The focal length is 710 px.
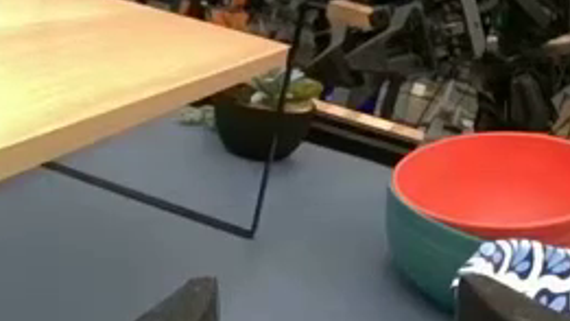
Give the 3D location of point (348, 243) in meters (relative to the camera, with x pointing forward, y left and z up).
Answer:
(0.520, -0.046, -0.061)

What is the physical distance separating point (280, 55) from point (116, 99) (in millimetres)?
187

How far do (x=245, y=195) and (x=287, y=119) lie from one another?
108 mm

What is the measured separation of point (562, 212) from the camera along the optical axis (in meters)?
0.507

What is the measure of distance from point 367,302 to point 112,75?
218 mm

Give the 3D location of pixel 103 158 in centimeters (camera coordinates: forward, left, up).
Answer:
(58.3, 15.0, 0.2)

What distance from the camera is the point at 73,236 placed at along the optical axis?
1.475 ft

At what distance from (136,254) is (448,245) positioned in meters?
0.196

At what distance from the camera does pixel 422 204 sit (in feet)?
1.706

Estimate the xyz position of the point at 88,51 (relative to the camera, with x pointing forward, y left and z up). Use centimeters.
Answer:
(34.7, 9.7, 5.3)

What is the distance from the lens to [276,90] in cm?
65.2

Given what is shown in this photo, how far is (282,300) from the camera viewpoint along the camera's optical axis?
42.5 cm

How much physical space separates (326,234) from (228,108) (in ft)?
0.621

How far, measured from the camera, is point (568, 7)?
67.0 centimetres

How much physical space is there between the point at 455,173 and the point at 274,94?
0.637ft

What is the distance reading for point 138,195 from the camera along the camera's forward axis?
1.741 feet

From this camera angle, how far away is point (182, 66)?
0.364 metres

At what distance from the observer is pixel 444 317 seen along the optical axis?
0.440 m
